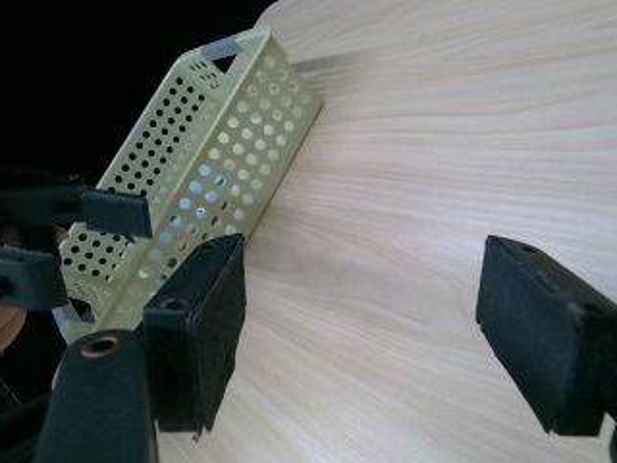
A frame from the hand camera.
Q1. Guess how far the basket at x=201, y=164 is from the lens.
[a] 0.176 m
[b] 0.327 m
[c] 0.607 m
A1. [b] 0.327 m

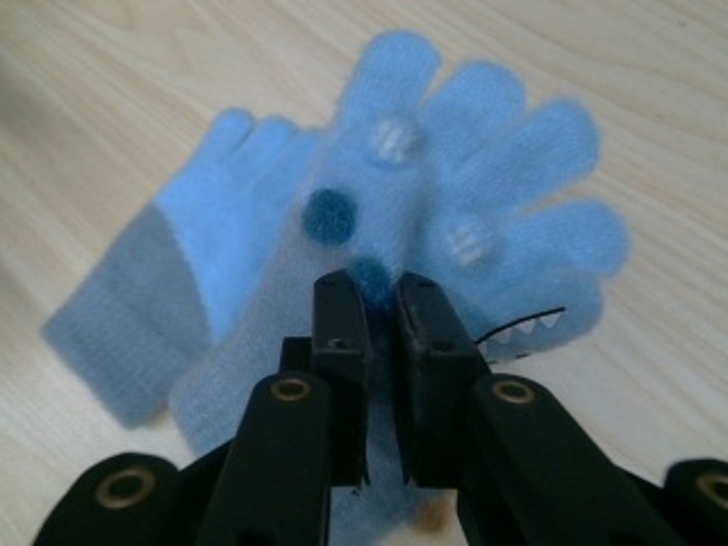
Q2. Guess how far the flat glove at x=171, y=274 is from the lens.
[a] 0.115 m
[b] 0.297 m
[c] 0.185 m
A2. [c] 0.185 m

